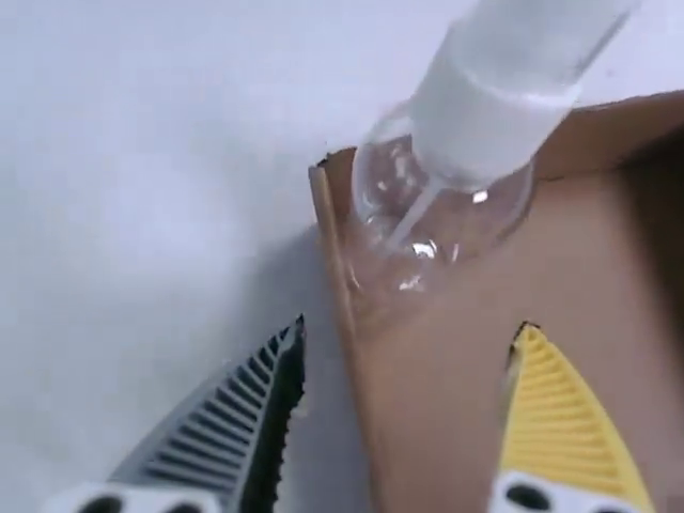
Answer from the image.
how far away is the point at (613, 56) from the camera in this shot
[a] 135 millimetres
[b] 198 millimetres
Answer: b
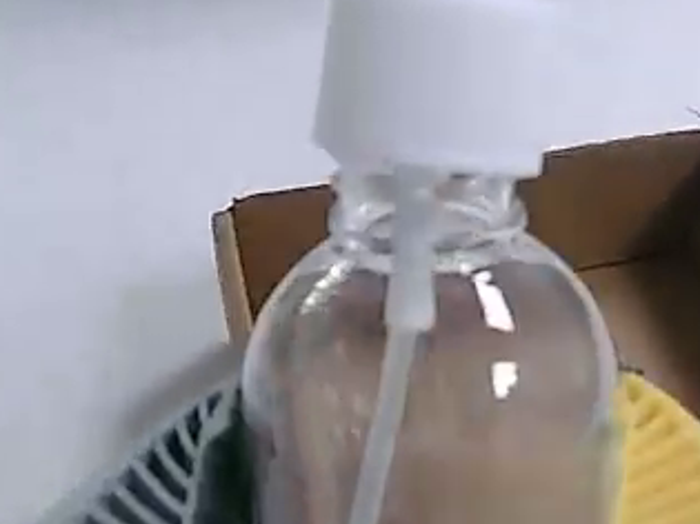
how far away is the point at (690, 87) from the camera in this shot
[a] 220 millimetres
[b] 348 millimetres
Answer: b
